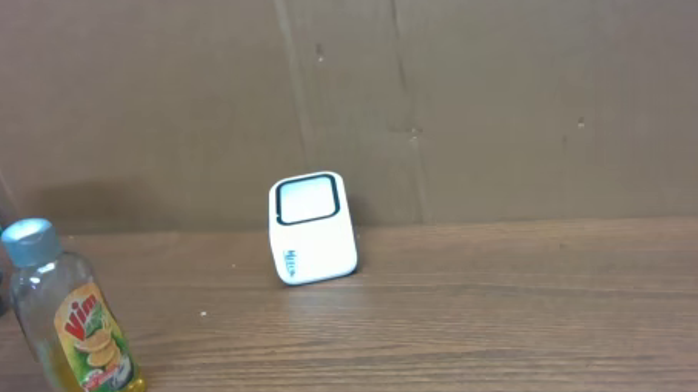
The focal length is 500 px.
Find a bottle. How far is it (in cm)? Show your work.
Position in the image: (71, 329)
Endpoints: (27, 339), (104, 301)
Size in pixels = sqrt((104 - 27)^2 + (339 - 301)^2) = 86 px
Physical size ≈ 6.1 cm
Depth = focal length * physical size / size in pixels = 500 * 6.1 / 86 = 35.5 cm
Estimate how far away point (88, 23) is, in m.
0.681
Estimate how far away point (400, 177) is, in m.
0.639
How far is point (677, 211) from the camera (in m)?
0.555
